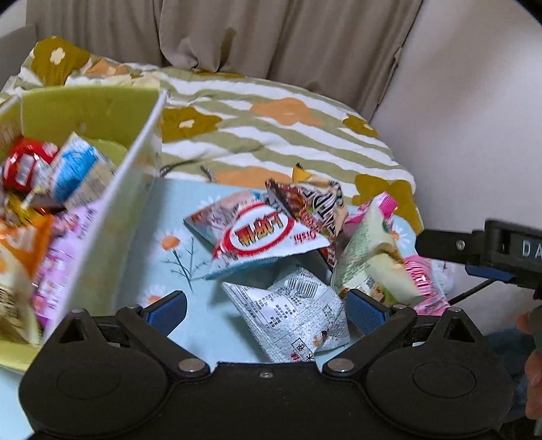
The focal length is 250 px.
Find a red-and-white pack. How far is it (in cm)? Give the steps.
Location: (262, 236)
Endpoints: (249, 205), (267, 263)
Apparent size = √((267 − 249)² + (263 − 205)²) = 61 px
True size ≈ 5.5 cm
Distance from the camera = focal length × true size ÷ apparent size = 250 × 5.5 ÷ 61 = 22.5 cm
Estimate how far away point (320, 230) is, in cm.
26.1
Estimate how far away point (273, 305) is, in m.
0.187
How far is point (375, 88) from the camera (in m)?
1.162
